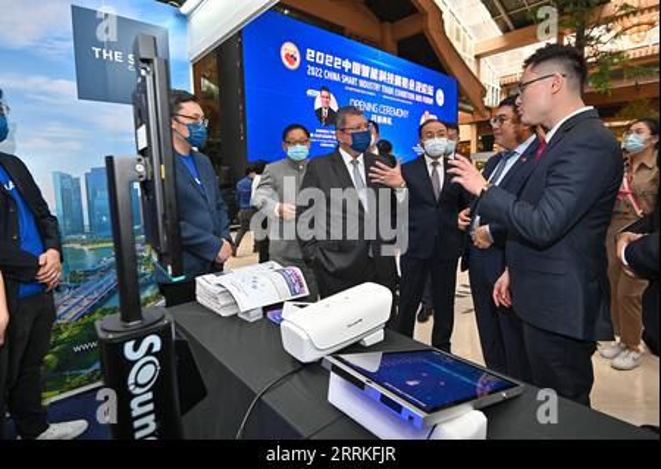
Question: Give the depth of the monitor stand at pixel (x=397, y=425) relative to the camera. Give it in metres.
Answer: 0.94 metres.

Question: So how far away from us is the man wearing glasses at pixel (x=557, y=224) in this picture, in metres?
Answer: 1.40 metres.

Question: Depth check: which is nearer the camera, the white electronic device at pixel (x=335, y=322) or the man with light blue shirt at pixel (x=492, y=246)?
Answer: The white electronic device.

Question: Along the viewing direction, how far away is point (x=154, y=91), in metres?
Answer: 0.97 metres.

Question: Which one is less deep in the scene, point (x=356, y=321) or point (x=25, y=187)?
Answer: Point (x=356, y=321).

